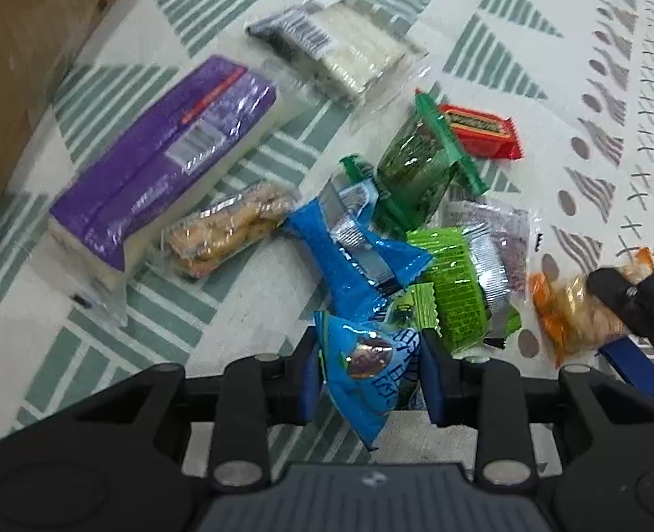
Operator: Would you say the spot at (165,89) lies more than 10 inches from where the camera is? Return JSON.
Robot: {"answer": false}
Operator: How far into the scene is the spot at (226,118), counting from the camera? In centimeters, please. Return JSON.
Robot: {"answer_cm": 17.1}
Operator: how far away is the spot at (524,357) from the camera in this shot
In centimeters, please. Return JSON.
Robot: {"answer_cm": 19.9}
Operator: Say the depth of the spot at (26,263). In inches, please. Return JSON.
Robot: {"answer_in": 6.3}
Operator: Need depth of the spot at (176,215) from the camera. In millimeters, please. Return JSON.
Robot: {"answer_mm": 170}
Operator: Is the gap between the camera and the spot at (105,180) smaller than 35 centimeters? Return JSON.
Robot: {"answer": true}
